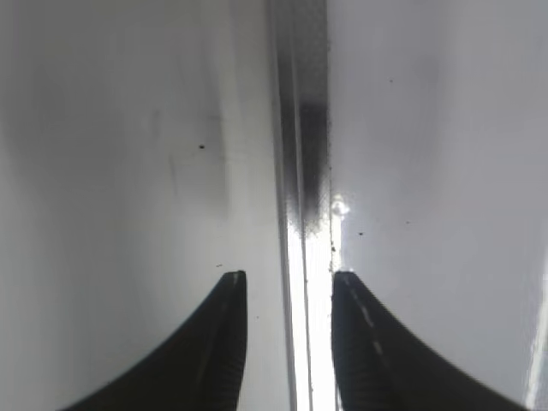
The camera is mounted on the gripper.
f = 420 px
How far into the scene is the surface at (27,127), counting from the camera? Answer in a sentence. Seen from the camera, the surface at (27,127) lies at a depth of 15.0 centimetres.
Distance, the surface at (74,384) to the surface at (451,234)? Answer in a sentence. From the surface at (74,384) to the surface at (451,234) it is 16.8 centimetres.
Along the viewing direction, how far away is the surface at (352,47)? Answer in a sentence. Along the camera's viewing axis, the surface at (352,47) is 14.2 centimetres out.
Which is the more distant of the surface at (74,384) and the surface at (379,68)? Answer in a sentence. Out of the surface at (74,384) and the surface at (379,68), the one further from the camera is the surface at (74,384).
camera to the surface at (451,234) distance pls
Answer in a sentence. The range from the camera to the surface at (451,234) is 16.2 centimetres.
